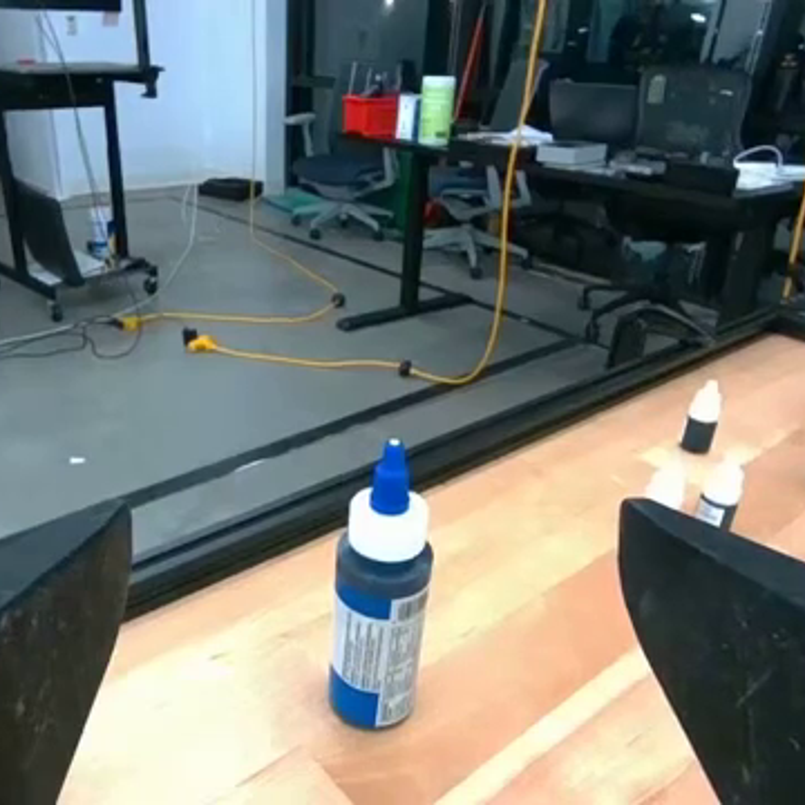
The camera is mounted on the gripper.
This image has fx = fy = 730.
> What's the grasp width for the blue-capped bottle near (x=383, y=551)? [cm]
Somewhere near 3.2 centimetres.
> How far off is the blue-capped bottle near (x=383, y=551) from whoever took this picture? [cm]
I'd say 24.4 centimetres.
